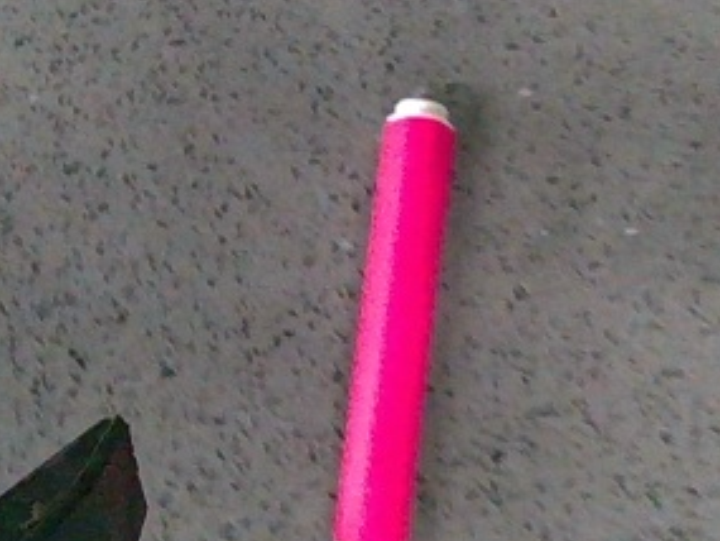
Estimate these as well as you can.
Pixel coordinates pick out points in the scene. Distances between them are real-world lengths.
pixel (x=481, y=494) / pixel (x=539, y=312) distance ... 4.1cm
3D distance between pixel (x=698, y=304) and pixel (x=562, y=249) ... 3.2cm
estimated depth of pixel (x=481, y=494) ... 21.4cm
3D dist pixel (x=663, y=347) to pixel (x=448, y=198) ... 5.8cm
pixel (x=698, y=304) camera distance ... 21.6cm
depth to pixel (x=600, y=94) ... 22.8cm
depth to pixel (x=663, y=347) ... 21.5cm
